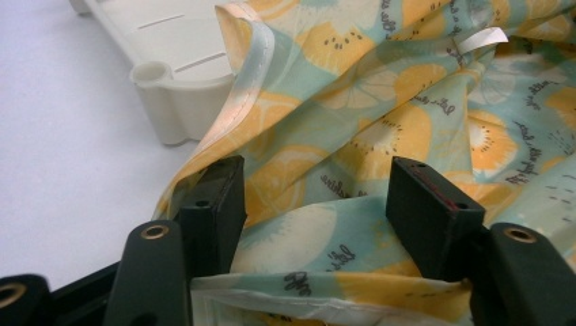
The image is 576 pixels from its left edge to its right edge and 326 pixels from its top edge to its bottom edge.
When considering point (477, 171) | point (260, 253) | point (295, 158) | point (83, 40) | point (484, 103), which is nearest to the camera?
point (260, 253)

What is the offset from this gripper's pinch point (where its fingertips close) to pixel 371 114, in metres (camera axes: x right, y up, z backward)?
(0.025, 0.027, -0.008)

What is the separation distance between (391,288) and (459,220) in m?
0.02

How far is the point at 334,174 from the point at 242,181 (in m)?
0.05

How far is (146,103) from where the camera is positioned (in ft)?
0.41

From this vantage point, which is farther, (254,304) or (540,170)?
(540,170)

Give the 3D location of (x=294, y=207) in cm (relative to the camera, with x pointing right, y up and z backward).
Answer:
(0.2, -1.6, -10.9)

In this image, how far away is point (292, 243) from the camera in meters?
0.09

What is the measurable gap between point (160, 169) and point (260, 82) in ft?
0.25

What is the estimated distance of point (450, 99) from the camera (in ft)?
0.45

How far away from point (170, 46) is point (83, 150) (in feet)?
0.31

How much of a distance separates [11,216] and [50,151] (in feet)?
0.11

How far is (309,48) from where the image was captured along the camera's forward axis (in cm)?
9.8

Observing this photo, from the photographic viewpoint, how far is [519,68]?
0.20 metres

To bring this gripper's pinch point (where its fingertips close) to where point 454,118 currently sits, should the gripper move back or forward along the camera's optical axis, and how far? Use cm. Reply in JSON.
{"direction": "forward", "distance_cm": 1.9}

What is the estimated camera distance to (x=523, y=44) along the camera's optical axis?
209 millimetres

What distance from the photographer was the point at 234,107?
0.08 meters

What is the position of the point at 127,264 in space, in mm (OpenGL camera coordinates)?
(-30, -19, -55)

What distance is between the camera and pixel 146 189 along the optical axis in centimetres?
13.0

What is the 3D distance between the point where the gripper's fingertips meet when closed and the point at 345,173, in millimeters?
17

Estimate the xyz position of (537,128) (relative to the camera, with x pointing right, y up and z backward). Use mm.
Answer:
(136, 19, -160)

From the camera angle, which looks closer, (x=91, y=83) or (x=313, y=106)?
(x=313, y=106)

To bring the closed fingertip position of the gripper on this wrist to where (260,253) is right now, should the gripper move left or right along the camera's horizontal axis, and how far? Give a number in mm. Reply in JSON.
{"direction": "left", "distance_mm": 18}

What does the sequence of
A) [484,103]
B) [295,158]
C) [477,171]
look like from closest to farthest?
[295,158] → [477,171] → [484,103]

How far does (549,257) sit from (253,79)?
82mm

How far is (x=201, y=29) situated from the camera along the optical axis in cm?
21.4
